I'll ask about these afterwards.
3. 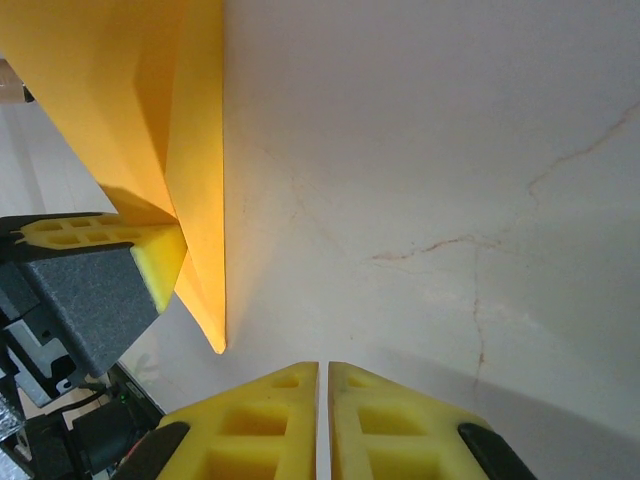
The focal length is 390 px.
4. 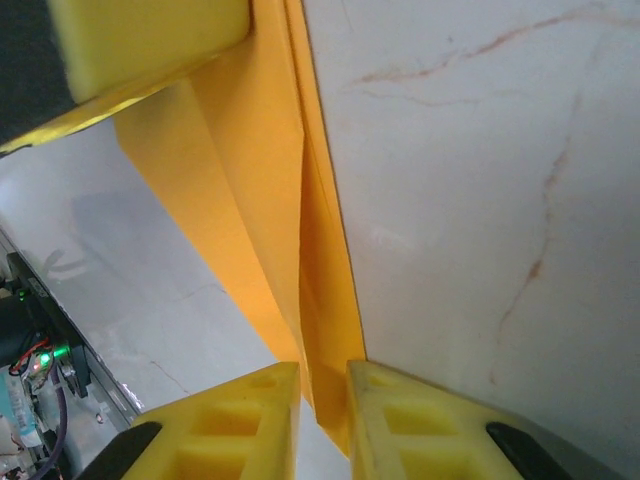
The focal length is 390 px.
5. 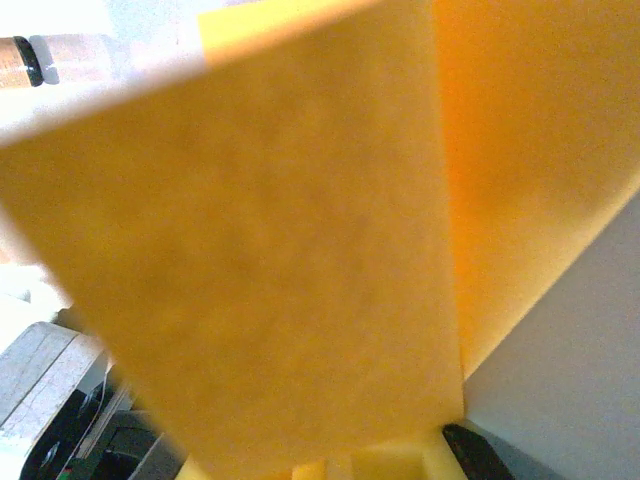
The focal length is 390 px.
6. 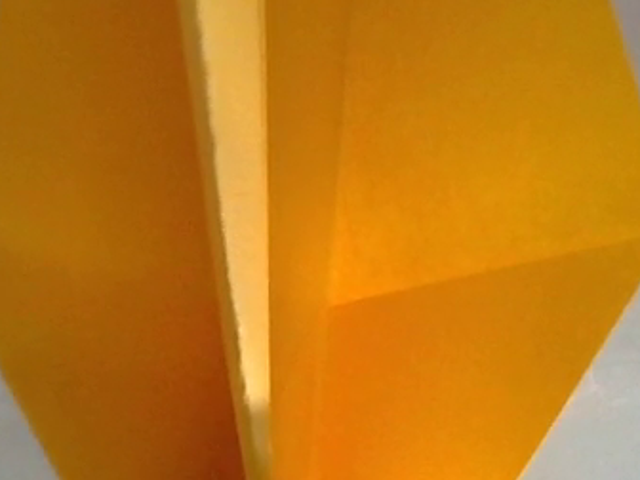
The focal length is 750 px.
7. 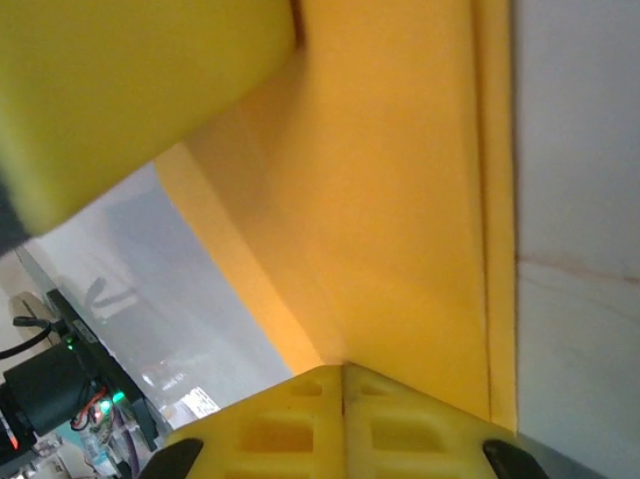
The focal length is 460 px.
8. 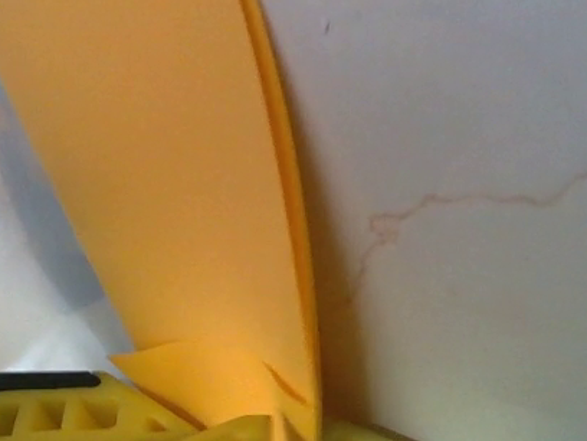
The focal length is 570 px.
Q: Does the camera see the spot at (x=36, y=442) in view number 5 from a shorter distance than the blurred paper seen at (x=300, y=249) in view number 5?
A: no
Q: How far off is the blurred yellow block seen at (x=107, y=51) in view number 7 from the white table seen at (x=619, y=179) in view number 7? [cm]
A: The estimated distance from the blurred yellow block seen at (x=107, y=51) in view number 7 to the white table seen at (x=619, y=179) in view number 7 is 5.2 cm.
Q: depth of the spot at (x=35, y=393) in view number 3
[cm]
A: The z-distance from the camera to the spot at (x=35, y=393) in view number 3 is 14.9 cm.
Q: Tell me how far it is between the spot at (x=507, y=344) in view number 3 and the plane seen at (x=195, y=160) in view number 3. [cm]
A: The Euclidean distance from the spot at (x=507, y=344) in view number 3 to the plane seen at (x=195, y=160) in view number 3 measures 14.1 cm.
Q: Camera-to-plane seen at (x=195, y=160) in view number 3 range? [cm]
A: The plane seen at (x=195, y=160) in view number 3 is at a depth of 17.4 cm.
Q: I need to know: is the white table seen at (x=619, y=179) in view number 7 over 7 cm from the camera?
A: no
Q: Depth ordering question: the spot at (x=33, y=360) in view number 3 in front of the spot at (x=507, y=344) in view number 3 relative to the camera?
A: no
